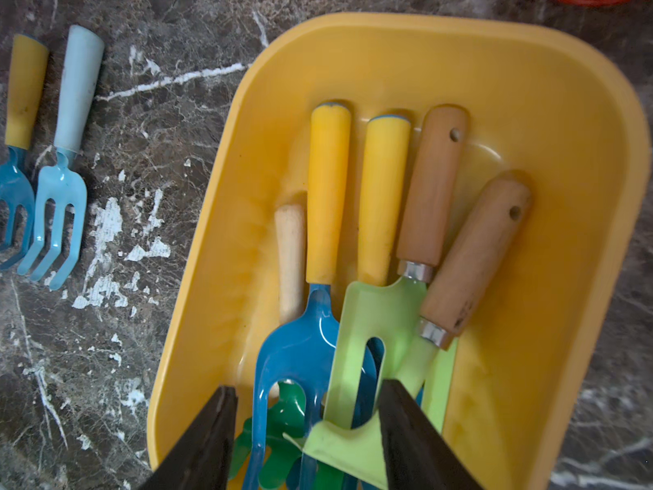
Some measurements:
In the wrist view, how should the gripper be shifted to sit in line with the wooden handle near (x=445, y=125) in centimetres? No need to be exact. Answer: right by 7, then up by 8
How far is it, along the gripper's heading, from the fingertips to the wooden handle near (x=445, y=125) in centimetres? No need to be exact. Just the number. Answer: 9
